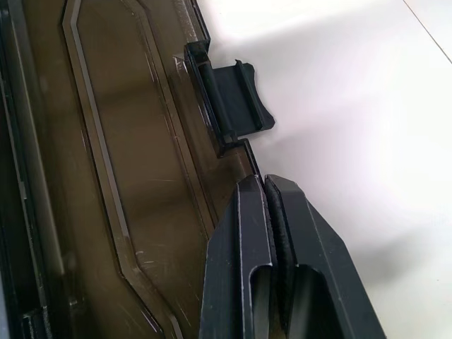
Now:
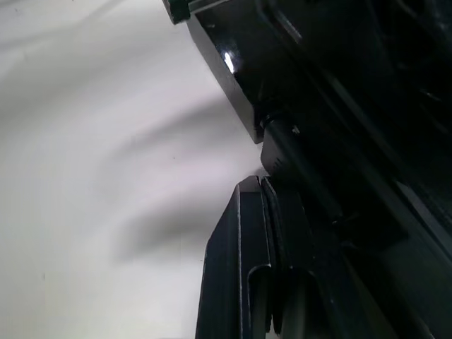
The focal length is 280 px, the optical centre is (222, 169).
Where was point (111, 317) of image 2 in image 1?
out of view
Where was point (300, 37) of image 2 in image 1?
out of view
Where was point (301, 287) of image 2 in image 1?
on the gripper
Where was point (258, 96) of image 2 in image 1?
moved
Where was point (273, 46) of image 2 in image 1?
out of view
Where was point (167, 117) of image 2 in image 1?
out of view
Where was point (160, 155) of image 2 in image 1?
out of view
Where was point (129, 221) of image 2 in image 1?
out of view
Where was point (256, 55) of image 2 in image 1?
out of view
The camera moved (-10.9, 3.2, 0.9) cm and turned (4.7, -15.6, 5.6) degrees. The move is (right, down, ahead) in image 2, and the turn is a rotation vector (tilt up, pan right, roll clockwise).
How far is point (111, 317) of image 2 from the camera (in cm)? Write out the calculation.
Same point in image 1: out of view, so can't triangulate
Estimated depth ≈ 9.3 cm
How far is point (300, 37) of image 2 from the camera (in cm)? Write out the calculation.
Same point in image 1: out of view, so can't triangulate
Estimated depth ≈ 8.6 cm
